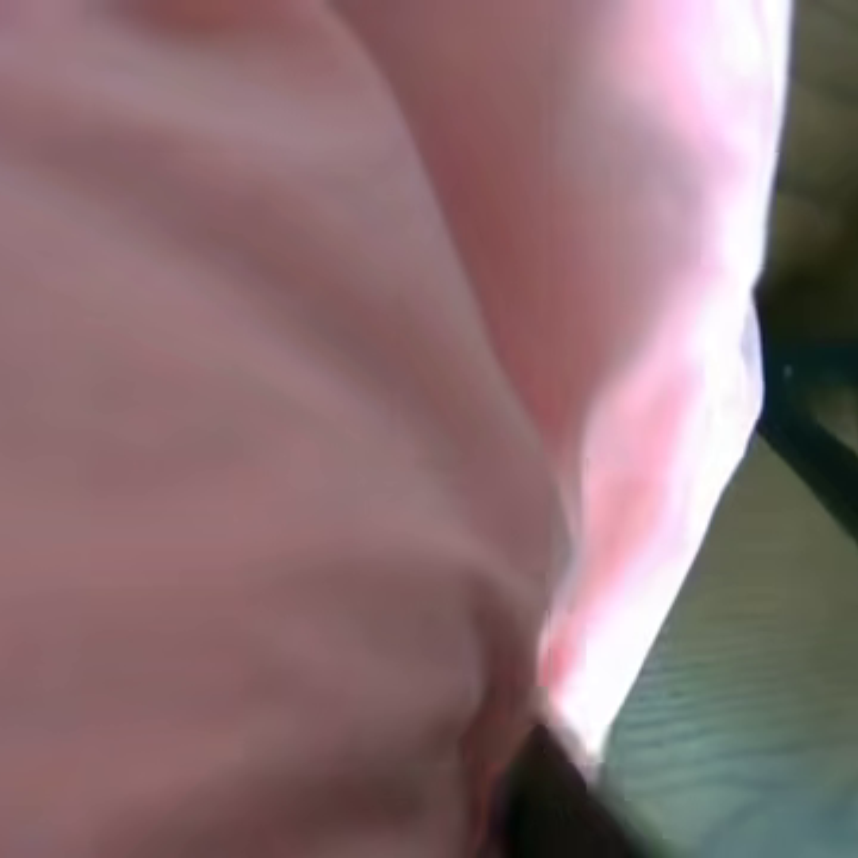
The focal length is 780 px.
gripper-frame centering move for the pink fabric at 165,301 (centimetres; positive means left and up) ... [3.9, 3.4]
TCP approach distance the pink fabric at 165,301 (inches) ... 2.2
